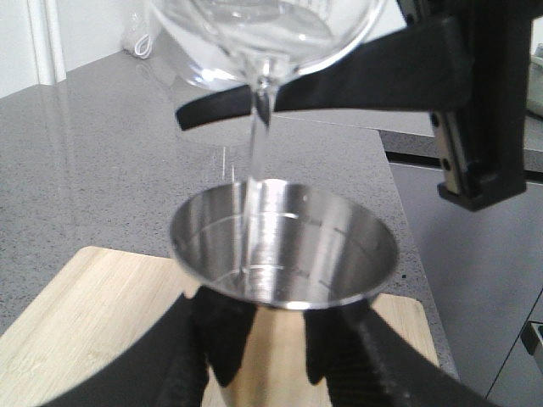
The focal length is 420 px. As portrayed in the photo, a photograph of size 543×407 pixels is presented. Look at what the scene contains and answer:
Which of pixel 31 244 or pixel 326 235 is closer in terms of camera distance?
pixel 326 235

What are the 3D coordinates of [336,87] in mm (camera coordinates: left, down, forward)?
(-16, -24, 102)

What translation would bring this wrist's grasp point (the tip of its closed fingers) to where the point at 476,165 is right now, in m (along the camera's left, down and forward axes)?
(-0.059, -0.039, 0.006)

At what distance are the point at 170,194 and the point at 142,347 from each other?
399mm

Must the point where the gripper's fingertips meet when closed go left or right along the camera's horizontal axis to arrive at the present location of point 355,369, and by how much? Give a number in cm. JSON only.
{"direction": "right", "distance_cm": 1.7}

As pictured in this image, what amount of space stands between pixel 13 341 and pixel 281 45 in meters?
0.26

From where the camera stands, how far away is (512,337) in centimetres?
95.0

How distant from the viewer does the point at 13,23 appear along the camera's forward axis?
26.65 inches

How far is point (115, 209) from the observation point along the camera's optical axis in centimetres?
42.6

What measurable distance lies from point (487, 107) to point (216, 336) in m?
0.09

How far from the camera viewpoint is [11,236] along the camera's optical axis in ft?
1.21

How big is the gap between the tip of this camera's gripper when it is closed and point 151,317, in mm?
194

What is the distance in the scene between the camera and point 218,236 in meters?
0.10

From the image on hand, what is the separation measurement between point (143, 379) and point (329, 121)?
2.362ft

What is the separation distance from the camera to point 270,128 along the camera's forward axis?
2.278ft

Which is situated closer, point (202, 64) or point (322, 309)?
point (322, 309)

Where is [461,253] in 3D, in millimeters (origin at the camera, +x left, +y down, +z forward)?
(-387, 138, 863)

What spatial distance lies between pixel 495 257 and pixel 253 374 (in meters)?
0.91

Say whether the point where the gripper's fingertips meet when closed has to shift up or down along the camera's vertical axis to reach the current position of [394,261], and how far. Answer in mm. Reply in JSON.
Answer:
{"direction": "up", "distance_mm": 18}

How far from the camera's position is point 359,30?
0.09 meters

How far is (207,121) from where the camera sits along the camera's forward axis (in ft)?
0.35

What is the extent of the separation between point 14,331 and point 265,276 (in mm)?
229

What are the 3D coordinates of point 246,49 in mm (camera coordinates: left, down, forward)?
(5, -27, 84)

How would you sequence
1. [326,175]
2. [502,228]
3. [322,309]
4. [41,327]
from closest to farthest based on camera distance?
[322,309], [41,327], [326,175], [502,228]

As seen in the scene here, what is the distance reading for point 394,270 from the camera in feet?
0.27

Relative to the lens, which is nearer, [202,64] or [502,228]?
[202,64]

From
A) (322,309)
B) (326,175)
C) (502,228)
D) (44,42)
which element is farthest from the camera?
(502,228)
